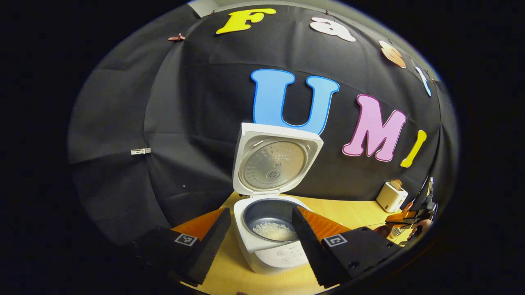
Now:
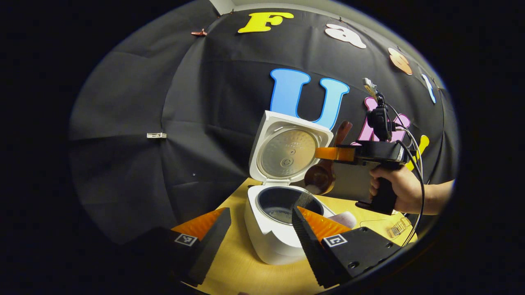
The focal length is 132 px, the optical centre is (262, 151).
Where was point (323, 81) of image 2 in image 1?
[310, 80]
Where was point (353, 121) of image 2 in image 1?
[346, 121]
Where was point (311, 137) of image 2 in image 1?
[297, 147]
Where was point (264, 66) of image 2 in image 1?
[245, 68]
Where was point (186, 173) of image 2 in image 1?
[175, 185]
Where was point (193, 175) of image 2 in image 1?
[183, 187]
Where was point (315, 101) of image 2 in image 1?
[302, 103]
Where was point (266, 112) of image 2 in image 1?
[243, 126]
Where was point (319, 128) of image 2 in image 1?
[306, 136]
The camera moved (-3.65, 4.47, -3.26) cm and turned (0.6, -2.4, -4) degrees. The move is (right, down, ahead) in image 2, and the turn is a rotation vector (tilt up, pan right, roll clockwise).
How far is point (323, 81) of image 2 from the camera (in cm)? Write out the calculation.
Same point in image 1: (310, 80)
Lens distortion: too large to triangulate
Estimated depth ≈ 42.4 cm
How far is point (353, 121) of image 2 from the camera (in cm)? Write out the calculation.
Same point in image 1: (346, 121)
Lens distortion: too large to triangulate
Estimated depth ≈ 45.9 cm
